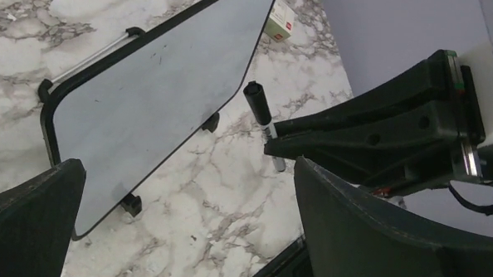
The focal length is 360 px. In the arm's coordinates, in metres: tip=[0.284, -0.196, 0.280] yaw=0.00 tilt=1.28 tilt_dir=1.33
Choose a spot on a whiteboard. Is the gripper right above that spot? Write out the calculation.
Whiteboard: at (129, 108)
Where the gripper would land: (26, 208)
Offset right in the image: about 0.029 m
Offset up in the image: about 0.066 m
Image right, in the arm's axes = (cos(yaw), sin(yaw)) = (cos(0.00), sin(0.00)) = (1.000, 0.000)
Image up, in the arm's axes = (-sin(yaw), cos(yaw)) = (0.000, 1.000)
Move = offset right * image right + offset up * image up = 0.029 * (1.000, 0.000) + 0.066 * (0.000, 1.000) = (0.029, 0.066) m
Target = tip + move = (0.284, -0.196) + (0.029, 0.066) = (0.313, -0.130) m
Distance to move = sqrt(0.029^2 + 0.066^2) = 0.072 m
Lined up (within 0.02 m)? 0.072 >= 0.02, so no
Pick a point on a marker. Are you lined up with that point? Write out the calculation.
Marker: at (254, 93)
Where the gripper would land: (26, 208)
Offset right in the image: about 0.069 m
Offset up in the image: about 0.058 m
Image right, in the arm's axes = (cos(yaw), sin(yaw)) = (cos(0.00), sin(0.00)) = (1.000, 0.000)
Image up, in the arm's axes = (-sin(yaw), cos(yaw)) = (0.000, 1.000)
Move = offset right * image right + offset up * image up = 0.069 * (1.000, 0.000) + 0.058 * (0.000, 1.000) = (0.069, 0.058) m
Target = tip + move = (0.284, -0.196) + (0.069, 0.058) = (0.353, -0.138) m
Distance to move = sqrt(0.069^2 + 0.058^2) = 0.090 m
Lined up (within 0.02 m)? 0.090 >= 0.02, so no
